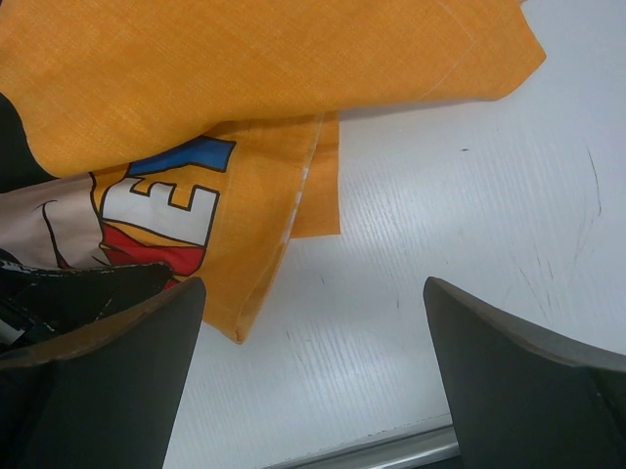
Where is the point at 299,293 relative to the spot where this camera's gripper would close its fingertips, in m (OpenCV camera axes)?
(-0.009, 0.021, 0.126)

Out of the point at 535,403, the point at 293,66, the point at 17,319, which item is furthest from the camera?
the point at 293,66

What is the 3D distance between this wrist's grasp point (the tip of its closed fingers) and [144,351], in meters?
0.067

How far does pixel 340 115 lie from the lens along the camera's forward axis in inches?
10.72

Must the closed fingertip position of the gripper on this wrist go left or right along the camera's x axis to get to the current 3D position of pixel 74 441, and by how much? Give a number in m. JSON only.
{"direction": "left", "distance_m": 0.045}

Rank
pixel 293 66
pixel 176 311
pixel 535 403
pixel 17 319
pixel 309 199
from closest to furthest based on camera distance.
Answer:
pixel 535 403
pixel 176 311
pixel 17 319
pixel 293 66
pixel 309 199

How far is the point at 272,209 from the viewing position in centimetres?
27.0

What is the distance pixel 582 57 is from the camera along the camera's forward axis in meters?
0.271

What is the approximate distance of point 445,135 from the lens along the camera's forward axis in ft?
0.893

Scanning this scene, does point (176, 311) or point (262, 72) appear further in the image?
point (262, 72)

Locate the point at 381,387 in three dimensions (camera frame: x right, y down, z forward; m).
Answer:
(0.050, 0.108, 0.278)

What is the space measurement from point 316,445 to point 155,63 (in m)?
0.282

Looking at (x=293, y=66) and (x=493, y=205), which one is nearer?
(x=293, y=66)

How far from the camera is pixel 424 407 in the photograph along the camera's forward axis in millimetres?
278

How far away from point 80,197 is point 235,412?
0.608 feet

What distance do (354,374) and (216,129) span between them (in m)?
0.201

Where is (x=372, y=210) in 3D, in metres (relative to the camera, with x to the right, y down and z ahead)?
(0.042, -0.021, 0.274)

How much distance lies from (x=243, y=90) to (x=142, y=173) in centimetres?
9.0

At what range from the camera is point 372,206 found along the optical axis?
27.4 centimetres

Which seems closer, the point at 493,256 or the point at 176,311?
the point at 176,311

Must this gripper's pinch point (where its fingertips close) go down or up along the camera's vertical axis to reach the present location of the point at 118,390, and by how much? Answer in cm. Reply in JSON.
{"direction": "down", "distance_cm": 1.7}

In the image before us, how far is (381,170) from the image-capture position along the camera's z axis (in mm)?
273

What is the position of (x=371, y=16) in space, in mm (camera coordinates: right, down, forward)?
(35, -137, 232)

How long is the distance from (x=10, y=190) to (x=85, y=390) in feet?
0.785

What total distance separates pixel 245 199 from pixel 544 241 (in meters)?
0.216

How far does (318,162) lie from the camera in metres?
0.270

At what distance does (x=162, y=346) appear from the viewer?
0.112 metres
